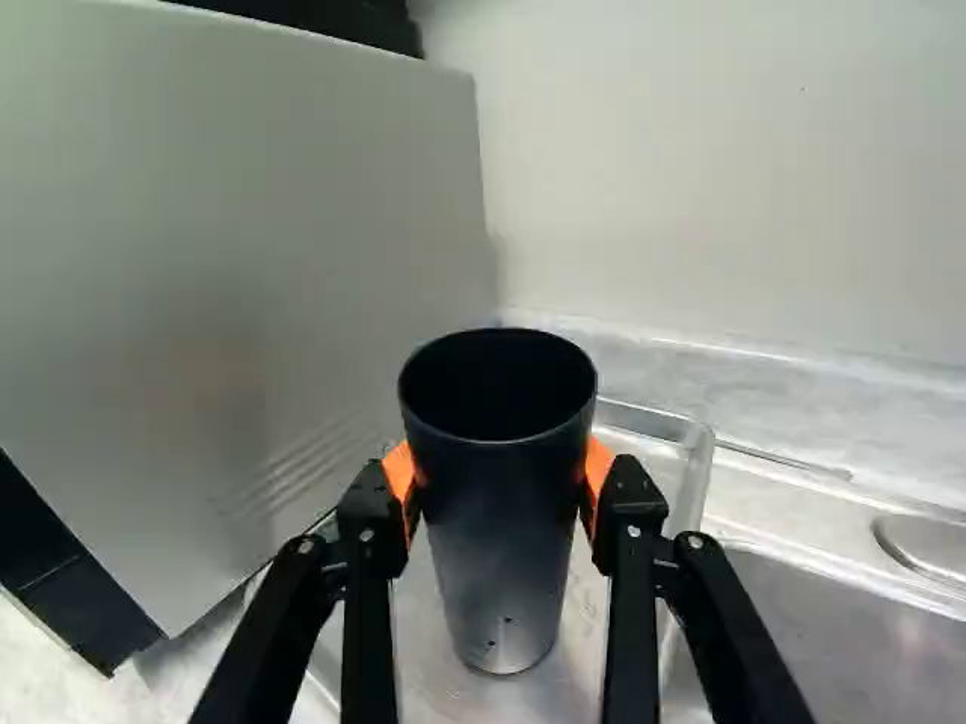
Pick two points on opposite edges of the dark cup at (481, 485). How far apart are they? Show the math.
Actual size ≈ 16.0 cm
Endpoints: (455, 650), (506, 329)
Size in the image = √((506 − 455)² + (650 − 329)²) = 325 px
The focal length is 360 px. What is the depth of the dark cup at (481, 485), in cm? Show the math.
Depth = focal length × actual size ÷ size in the image = 360 × 16.0 ÷ 325 = 17.7 cm
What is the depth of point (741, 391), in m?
0.34
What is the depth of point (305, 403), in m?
0.23
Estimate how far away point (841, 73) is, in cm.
23.6
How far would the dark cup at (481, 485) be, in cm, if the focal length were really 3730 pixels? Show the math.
Depth = focal length × actual size ÷ size in the image = 3730 × 16.0 ÷ 325 = 183.6 cm
